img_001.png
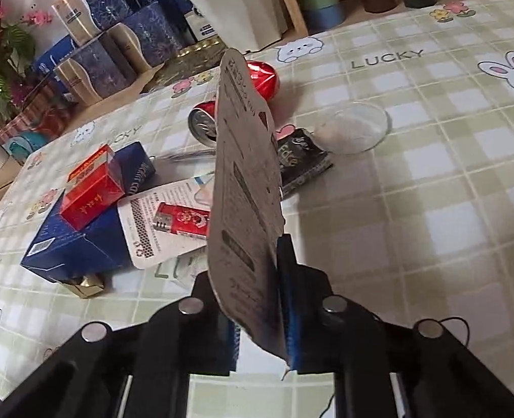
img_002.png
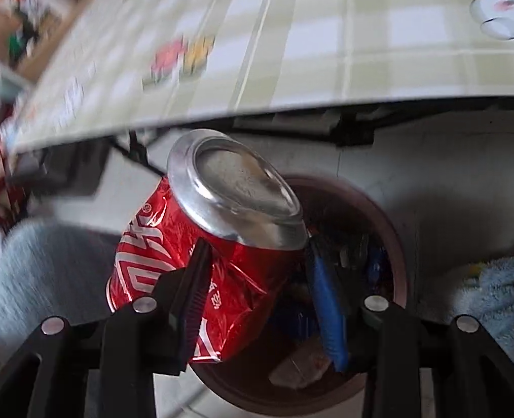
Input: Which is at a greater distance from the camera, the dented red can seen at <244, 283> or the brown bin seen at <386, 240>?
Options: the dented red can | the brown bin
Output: the brown bin
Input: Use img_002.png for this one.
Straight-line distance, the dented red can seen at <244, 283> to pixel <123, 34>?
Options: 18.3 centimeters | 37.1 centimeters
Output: 37.1 centimeters
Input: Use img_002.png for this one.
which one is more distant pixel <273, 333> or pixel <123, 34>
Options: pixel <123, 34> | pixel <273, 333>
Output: pixel <273, 333>
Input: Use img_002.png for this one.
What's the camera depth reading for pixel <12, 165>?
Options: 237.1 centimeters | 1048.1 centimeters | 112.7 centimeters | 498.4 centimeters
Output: 112.7 centimeters
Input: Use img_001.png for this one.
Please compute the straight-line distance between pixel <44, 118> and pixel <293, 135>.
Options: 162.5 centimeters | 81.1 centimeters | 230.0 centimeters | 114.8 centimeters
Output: 81.1 centimeters
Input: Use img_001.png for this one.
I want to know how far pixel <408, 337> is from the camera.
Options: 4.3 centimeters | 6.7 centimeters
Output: 6.7 centimeters
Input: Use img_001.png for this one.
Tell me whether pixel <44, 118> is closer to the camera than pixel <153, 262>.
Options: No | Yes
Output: No
